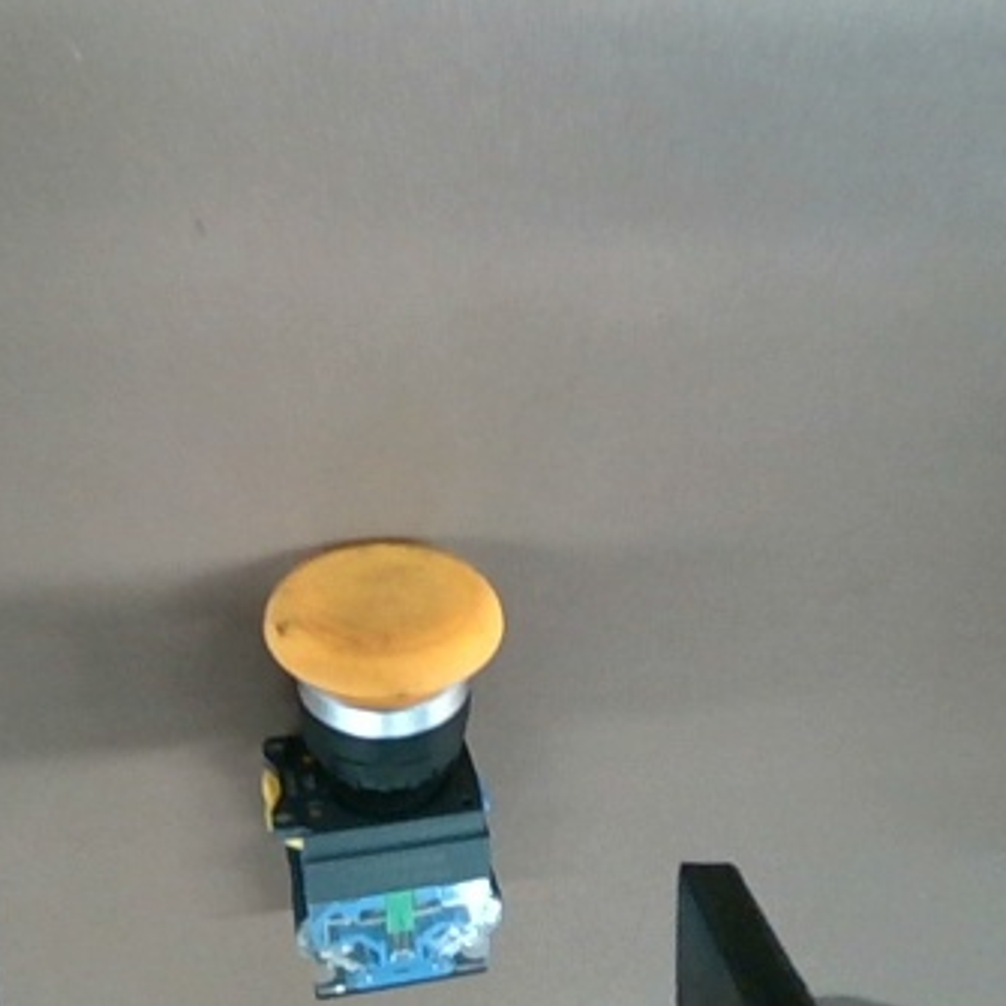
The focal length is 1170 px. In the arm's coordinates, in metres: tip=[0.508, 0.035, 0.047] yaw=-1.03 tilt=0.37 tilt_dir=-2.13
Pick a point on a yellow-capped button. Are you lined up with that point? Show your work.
Yellow-capped button: pixel (379, 758)
Where the gripper would land: (318, 754)
Gap right in the picture ≈ 0.009 m
Gap up in the picture ≈ 0.000 m
Picture right, in the arm's axes = (cos(yaw), sin(yaw)) = (cos(-1.03), sin(-1.03)) = (0.515, -0.857)
Picture up, in the arm's axes = (-sin(yaw), cos(yaw)) = (0.857, 0.515)
Move = gap right × picture right + gap up × picture up = 0.009 × (0.515, -0.857) + 0.000 × (0.857, 0.515) = (0.005, -0.008) m
New position = tip + move = (0.508, 0.035) + (0.005, -0.008) = (0.513, 0.027) m
Length of the move = √(0.005² + (-0.008)²) = 0.009 m
Lined up (within 0.02 m)? 0.009 < 0.02, so yes
